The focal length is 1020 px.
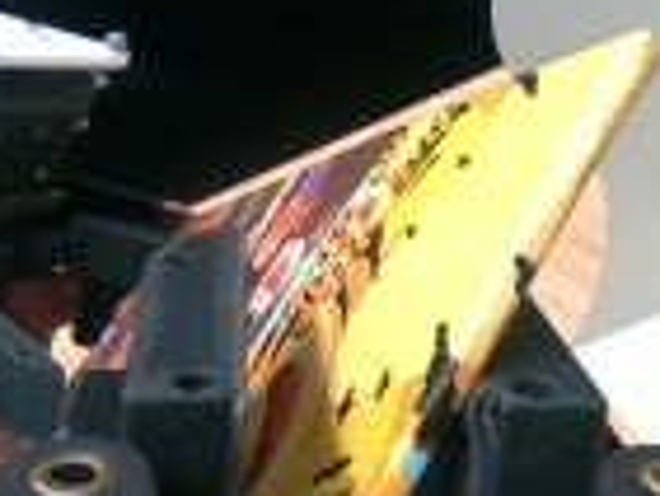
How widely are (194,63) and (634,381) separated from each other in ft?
1.853

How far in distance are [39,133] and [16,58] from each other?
27 millimetres

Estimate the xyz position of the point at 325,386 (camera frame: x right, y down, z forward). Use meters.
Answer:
(-0.001, 0.014, 0.104)

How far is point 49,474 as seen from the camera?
7.0 cm

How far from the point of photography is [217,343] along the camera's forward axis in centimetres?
8.5

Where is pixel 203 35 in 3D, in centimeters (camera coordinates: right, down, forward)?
(-10.8, -17.9, 85.5)

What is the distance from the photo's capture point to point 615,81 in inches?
3.58

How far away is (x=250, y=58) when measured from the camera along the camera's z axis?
0.878 meters

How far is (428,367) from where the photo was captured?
0.282 ft

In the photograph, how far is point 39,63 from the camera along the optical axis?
12.13 inches

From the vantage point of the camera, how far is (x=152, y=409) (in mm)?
76

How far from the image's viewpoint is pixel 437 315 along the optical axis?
0.295ft

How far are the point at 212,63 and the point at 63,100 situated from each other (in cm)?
56.0

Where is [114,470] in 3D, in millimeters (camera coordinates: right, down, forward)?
(-15, 16, 70)

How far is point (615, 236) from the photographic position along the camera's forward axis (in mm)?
395
